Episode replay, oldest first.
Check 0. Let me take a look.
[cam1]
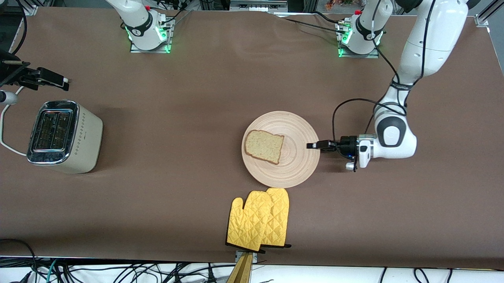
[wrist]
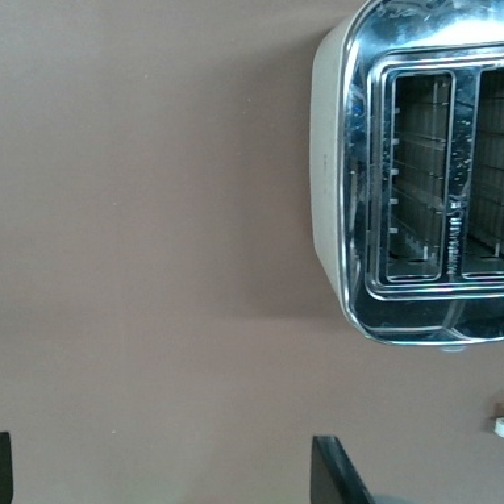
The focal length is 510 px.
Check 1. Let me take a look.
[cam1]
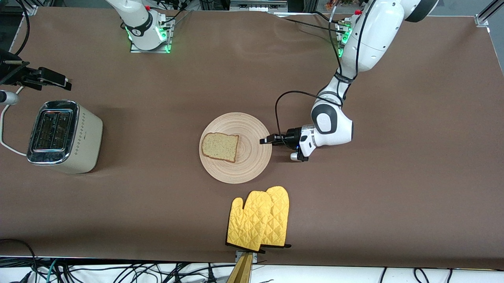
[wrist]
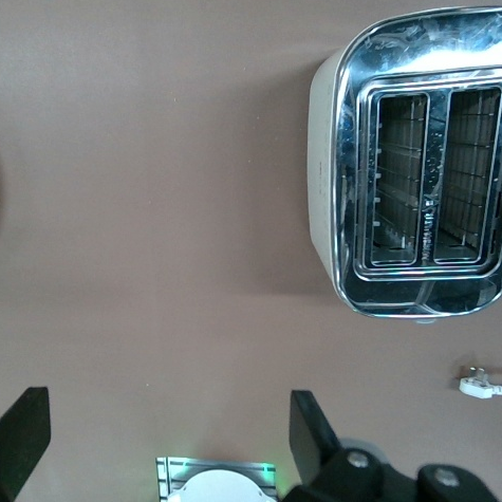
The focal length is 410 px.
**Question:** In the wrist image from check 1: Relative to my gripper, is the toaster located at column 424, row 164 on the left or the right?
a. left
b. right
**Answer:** b

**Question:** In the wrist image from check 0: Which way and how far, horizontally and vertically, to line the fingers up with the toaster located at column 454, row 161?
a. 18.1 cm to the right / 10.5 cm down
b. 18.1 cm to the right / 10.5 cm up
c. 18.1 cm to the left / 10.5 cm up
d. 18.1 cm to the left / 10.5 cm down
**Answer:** b

